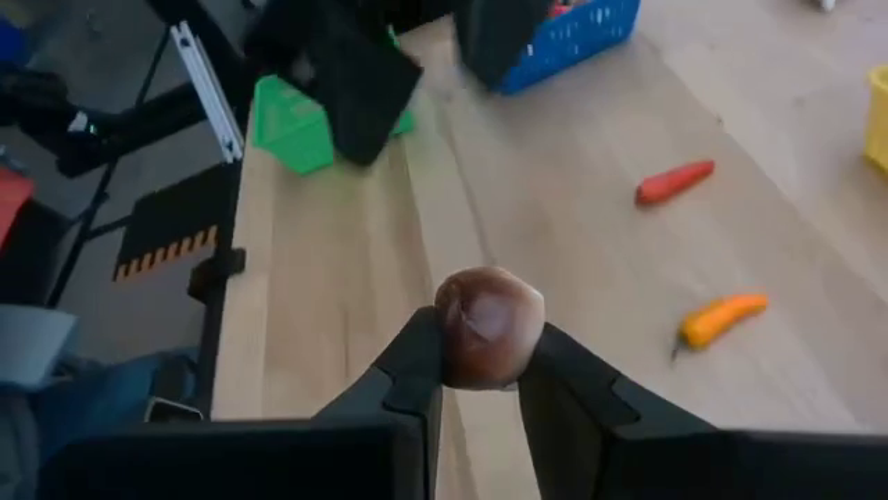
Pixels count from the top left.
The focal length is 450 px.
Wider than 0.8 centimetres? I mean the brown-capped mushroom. yep
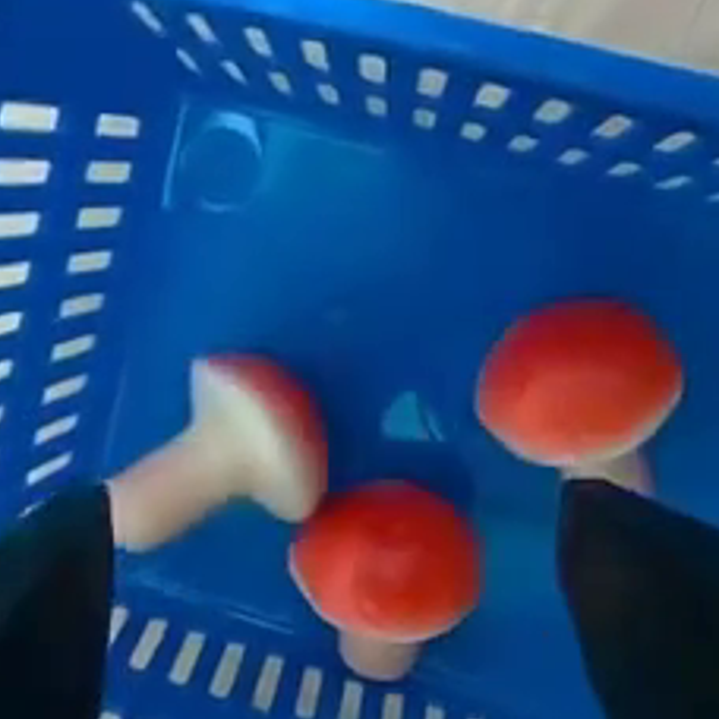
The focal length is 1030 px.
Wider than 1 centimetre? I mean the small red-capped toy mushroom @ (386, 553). yep
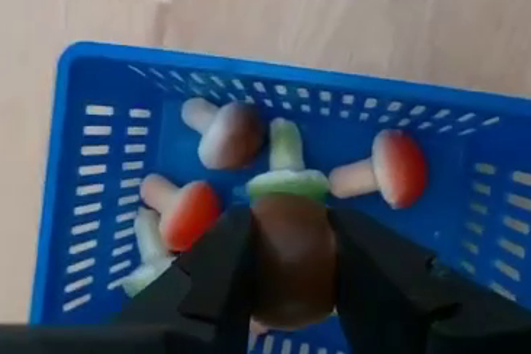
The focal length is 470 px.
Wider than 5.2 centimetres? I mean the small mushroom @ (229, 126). nope
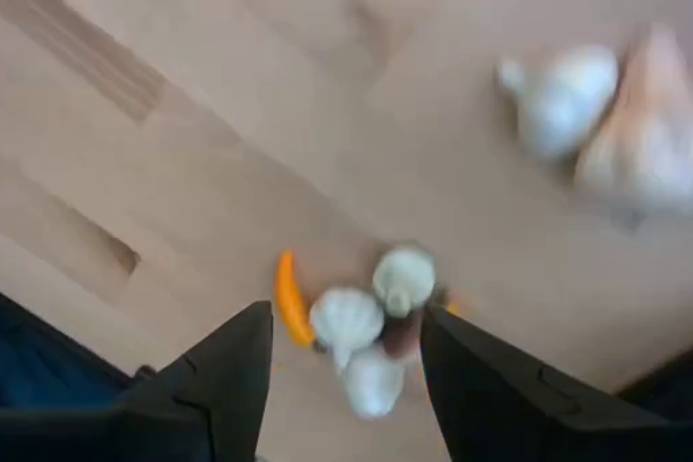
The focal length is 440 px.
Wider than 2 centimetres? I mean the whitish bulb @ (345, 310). yep
